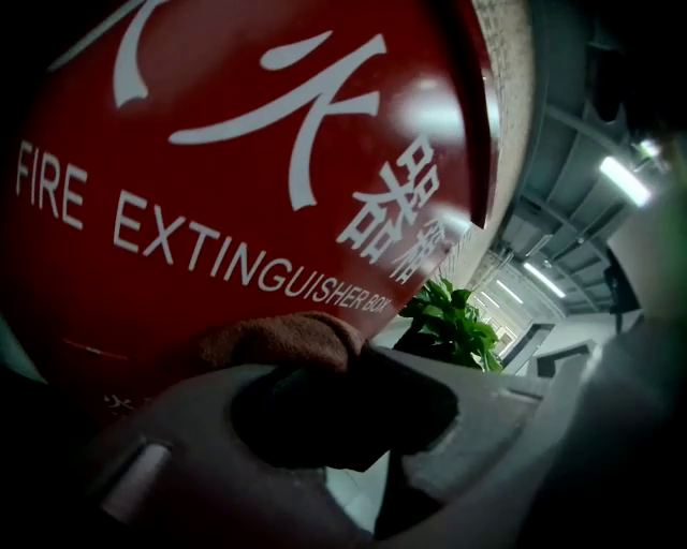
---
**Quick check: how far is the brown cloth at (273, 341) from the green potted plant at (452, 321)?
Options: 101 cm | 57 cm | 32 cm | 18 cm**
57 cm

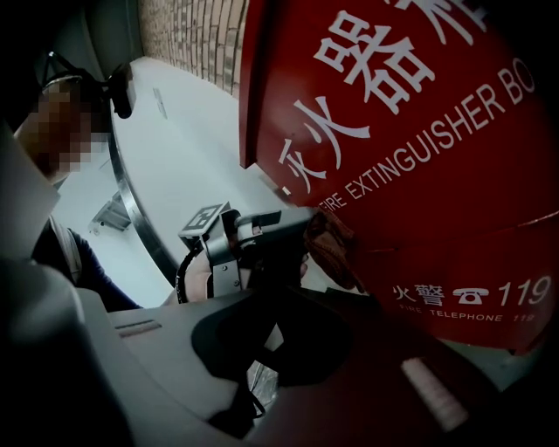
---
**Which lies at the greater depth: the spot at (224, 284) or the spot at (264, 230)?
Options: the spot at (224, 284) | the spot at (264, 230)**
the spot at (264, 230)

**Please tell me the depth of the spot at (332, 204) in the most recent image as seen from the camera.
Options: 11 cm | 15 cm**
15 cm

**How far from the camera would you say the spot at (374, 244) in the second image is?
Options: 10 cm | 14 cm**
14 cm

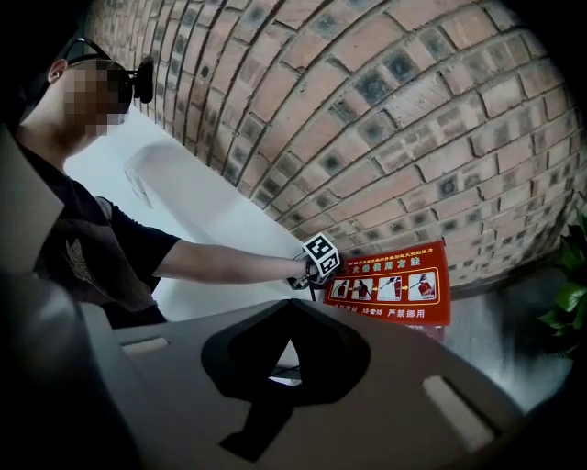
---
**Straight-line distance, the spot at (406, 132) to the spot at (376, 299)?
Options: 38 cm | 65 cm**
38 cm

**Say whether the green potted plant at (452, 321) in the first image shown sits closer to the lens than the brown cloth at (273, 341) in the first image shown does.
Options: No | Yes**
No

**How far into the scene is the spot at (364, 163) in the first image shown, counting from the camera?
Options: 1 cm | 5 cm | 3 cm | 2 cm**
5 cm

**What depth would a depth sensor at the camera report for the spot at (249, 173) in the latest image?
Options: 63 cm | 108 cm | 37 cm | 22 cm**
37 cm

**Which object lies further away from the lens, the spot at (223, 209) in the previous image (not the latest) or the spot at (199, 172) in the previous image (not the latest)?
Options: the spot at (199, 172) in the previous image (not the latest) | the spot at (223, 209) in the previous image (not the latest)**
the spot at (199, 172) in the previous image (not the latest)

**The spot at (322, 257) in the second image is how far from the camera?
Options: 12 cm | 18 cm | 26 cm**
12 cm

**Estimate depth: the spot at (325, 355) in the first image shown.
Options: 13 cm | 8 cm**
8 cm

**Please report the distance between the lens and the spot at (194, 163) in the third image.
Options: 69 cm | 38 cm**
38 cm

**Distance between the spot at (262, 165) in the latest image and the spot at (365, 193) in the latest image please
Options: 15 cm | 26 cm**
26 cm

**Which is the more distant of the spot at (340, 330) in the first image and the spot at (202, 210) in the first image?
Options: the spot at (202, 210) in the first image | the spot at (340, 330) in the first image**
the spot at (340, 330) in the first image

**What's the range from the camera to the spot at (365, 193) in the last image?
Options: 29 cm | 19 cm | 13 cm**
29 cm

